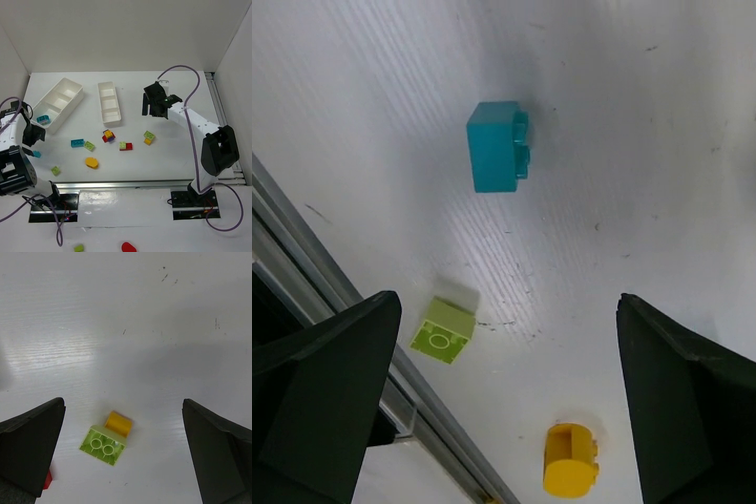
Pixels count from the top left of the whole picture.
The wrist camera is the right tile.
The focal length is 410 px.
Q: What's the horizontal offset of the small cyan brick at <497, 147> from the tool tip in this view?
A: left 0.003 meters
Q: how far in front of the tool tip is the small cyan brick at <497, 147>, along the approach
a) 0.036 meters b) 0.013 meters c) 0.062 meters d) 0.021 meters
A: c)
